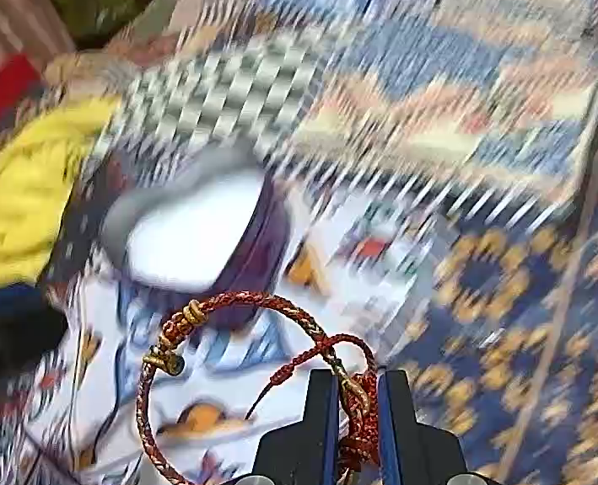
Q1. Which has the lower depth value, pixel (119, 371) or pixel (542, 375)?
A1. pixel (542, 375)

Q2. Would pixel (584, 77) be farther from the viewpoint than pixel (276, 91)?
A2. Nope.

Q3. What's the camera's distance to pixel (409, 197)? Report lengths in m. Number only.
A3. 0.254

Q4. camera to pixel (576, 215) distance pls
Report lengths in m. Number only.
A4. 0.212

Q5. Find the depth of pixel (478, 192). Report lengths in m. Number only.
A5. 0.234

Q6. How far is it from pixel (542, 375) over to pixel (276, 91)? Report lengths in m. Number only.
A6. 0.242

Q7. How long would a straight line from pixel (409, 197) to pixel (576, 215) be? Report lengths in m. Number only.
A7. 0.083

